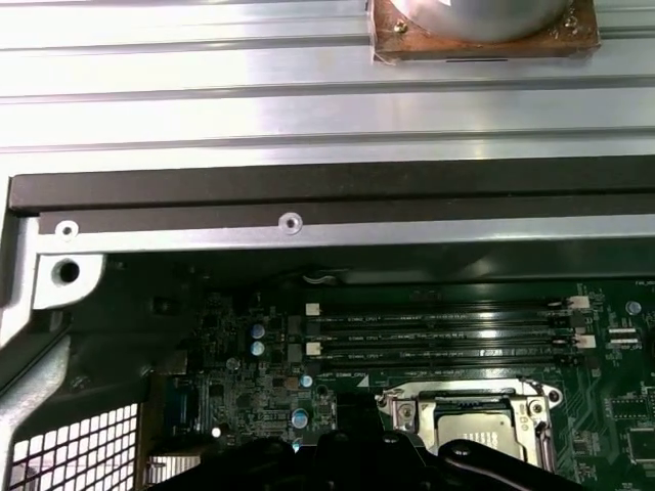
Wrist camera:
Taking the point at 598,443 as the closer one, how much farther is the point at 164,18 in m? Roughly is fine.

0.08 m.

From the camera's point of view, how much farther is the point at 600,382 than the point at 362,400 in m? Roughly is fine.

0.08 m.

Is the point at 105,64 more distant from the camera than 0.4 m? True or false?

False.

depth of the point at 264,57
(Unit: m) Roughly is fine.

0.29 m.

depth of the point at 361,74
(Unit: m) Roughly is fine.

0.28 m.

